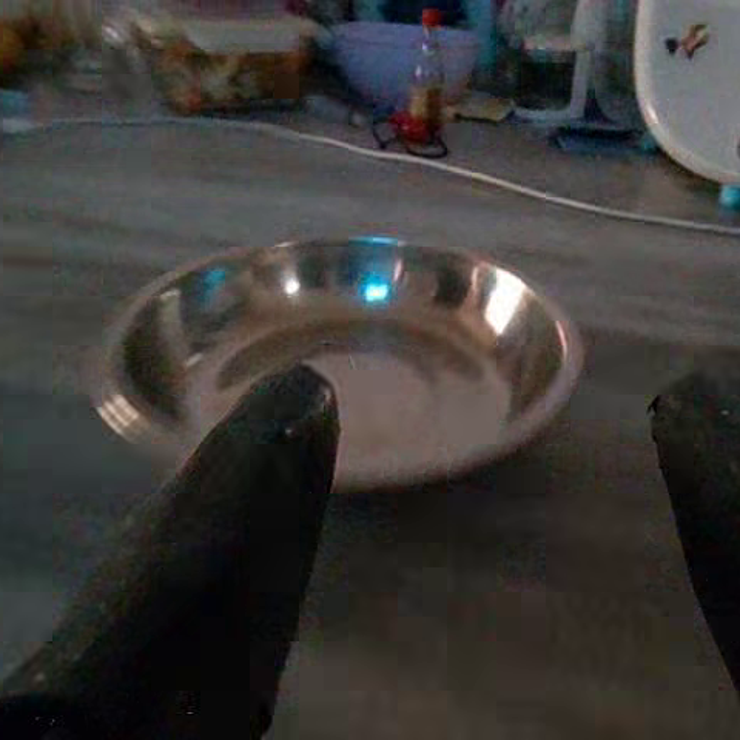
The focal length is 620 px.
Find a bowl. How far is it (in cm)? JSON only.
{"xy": [339, 346], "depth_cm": 22.6}
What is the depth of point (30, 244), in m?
0.286
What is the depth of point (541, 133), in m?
0.519
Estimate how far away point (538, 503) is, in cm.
16.4
